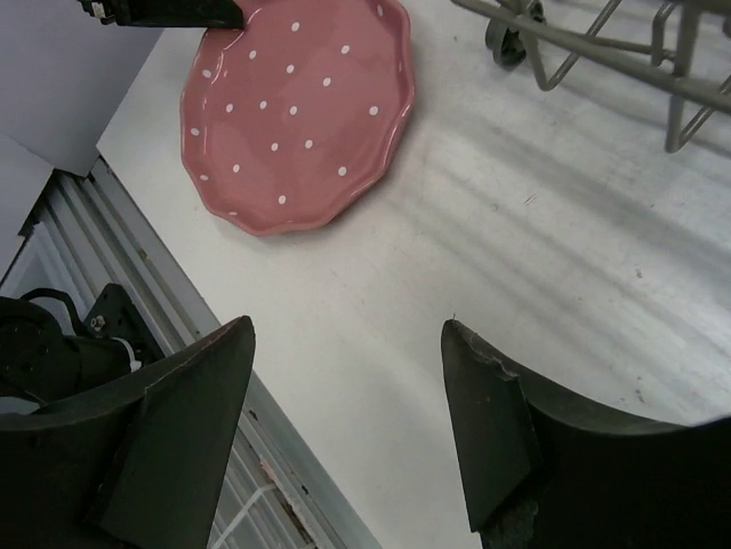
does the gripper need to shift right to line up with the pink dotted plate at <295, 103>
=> no
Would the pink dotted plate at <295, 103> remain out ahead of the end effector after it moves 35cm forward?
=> no
